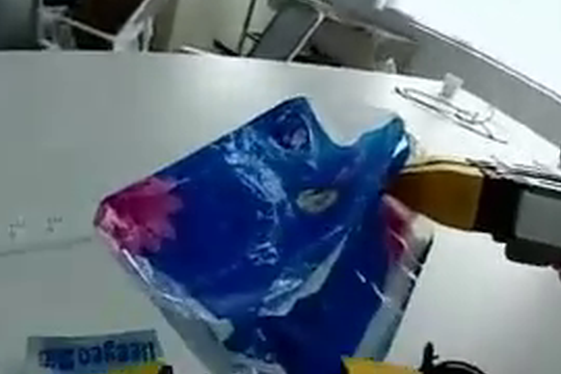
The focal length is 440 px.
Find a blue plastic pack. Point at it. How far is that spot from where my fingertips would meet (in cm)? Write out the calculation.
Where the fingertips would meet: pixel (244, 339), depth ≈ 12.4 cm
Blue plastic pack: pixel (266, 242), depth ≈ 15.1 cm
Ahead = object depth - fingertip depth = 15.1 - 12.4 = 2.7 cm
Right of the fingertips ≈ 0.7 cm
Down from the fingertips ≈ -2.6 cm
Distance = sqrt(ahead^2 + right^2 + down^2) = sqrt(2.7^2 + 0.7^2 + (-2.6)^2) = 3.8 cm
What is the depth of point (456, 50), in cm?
228.1
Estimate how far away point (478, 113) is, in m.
1.48
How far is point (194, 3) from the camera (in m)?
3.31
